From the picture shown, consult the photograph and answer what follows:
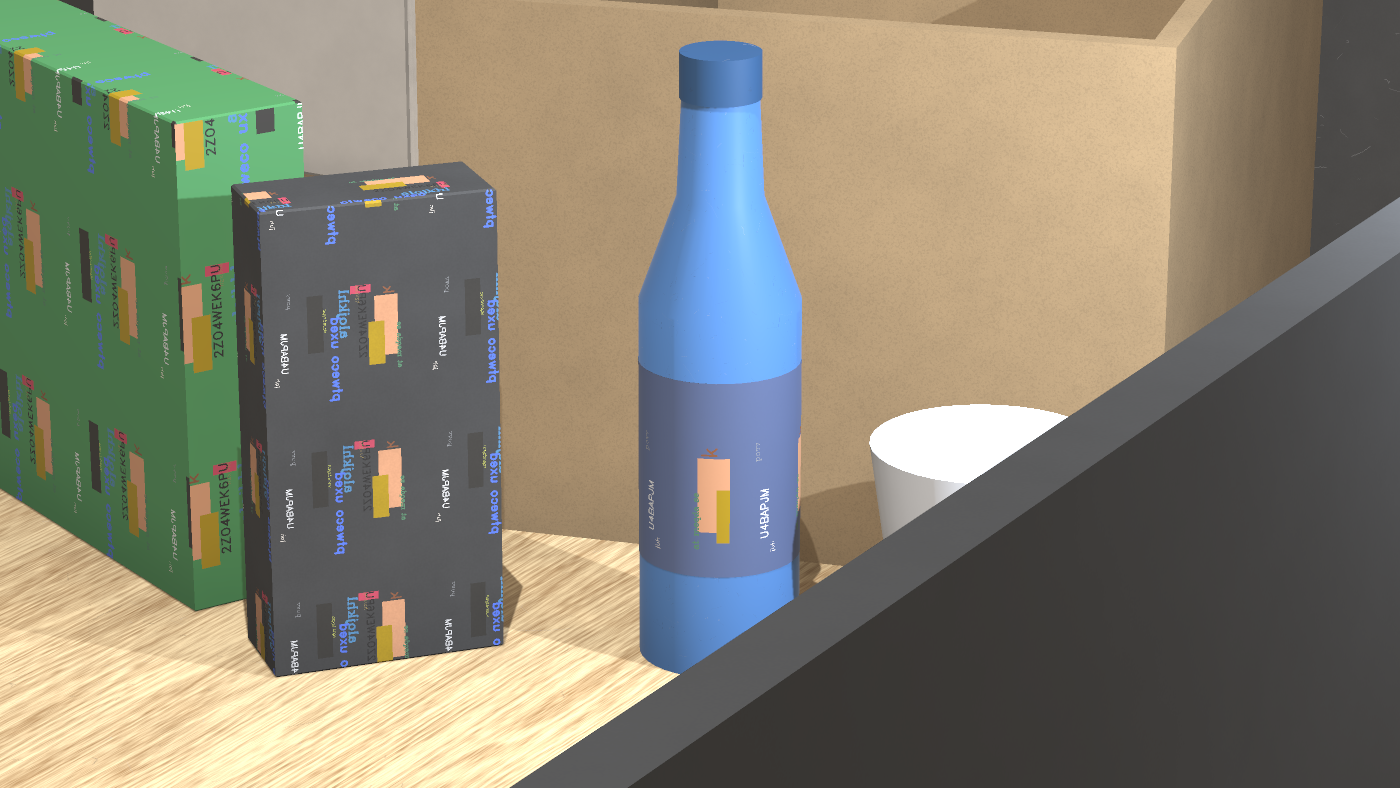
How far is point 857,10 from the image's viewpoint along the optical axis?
1962 millimetres

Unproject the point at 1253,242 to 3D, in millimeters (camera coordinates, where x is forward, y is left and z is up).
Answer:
(1761, -238, 65)

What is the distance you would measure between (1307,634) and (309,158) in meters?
3.254

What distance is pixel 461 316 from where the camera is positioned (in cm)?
149.9

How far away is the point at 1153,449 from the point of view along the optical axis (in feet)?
3.311

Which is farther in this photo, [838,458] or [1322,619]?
[838,458]

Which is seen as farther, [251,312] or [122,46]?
[122,46]

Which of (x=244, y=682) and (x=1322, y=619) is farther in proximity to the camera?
(x=244, y=682)

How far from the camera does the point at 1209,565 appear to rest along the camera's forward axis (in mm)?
1055

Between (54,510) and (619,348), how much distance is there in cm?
24.3

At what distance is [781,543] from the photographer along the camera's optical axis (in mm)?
1511

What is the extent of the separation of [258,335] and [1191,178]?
369 millimetres

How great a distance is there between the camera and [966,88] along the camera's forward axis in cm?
154.8

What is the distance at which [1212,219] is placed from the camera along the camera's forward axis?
1643mm

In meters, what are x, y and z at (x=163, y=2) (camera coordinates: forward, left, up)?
(4.355, 0.570, 0.416)

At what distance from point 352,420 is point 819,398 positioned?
205mm

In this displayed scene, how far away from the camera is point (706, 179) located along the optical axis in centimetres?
147.1

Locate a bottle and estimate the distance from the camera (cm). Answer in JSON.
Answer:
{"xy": [717, 380], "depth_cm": 147.9}
